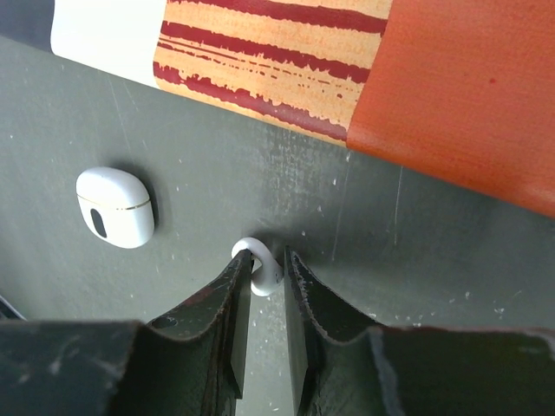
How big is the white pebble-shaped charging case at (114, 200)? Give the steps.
Physical size ≈ 4.6 cm
Edge pixels: (107, 167), (125, 248)
Size in pixels = √((125 - 107)² + (248 - 167)²) = 83 px
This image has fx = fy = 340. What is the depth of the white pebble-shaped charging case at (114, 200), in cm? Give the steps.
Distance = focal length · physical size / size in pixels = 340 · 4.6 / 83 = 18.8 cm
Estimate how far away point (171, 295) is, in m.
0.223
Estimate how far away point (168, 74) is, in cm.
14.0
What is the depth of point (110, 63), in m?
0.166
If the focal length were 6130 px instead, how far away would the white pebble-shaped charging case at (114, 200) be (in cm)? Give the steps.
Distance = focal length · physical size / size in pixels = 6130 · 4.6 / 83 = 339.7 cm
